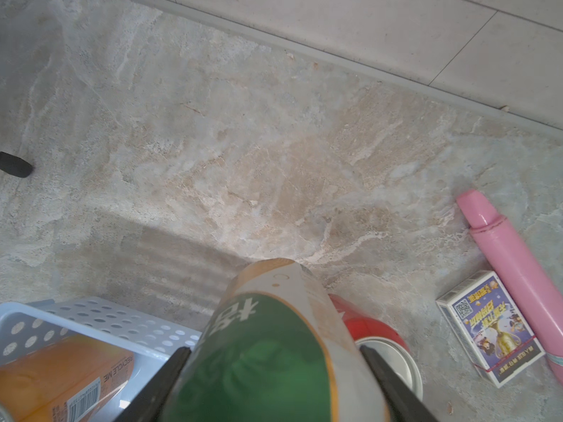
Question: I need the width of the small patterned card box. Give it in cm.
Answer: 6.5

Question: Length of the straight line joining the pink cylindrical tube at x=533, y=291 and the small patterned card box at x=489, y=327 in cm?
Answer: 5.2

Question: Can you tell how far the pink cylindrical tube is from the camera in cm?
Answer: 23.2

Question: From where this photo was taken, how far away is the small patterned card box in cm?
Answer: 23.6

